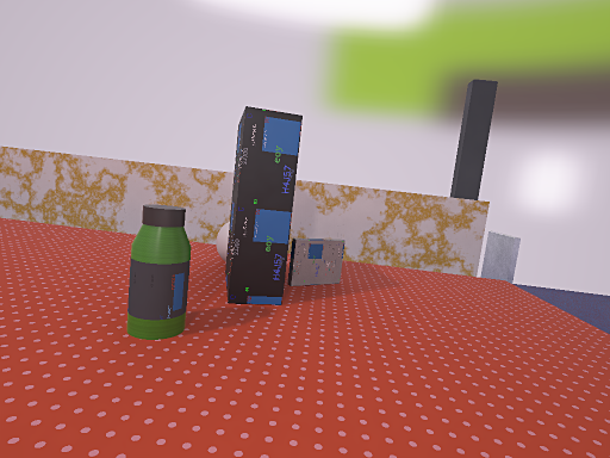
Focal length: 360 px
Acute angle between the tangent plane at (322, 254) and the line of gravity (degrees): 0
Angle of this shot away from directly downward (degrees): 83
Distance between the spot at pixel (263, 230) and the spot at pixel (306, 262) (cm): 11
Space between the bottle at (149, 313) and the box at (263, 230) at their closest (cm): 6
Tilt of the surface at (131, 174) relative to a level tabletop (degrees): 90
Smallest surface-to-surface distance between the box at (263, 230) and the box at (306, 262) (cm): 2
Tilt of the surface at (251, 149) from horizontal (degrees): 90
